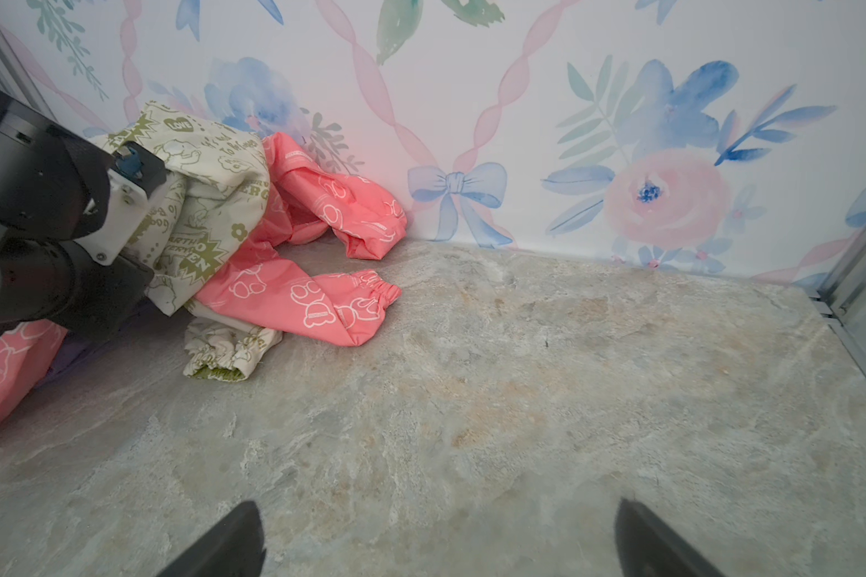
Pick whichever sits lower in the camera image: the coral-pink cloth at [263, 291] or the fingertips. The fingertips.
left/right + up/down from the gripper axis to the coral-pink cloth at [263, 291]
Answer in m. Left 0.182 metres, then down 0.074 metres.
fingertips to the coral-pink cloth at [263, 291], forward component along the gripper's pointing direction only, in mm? 299 millimetres.
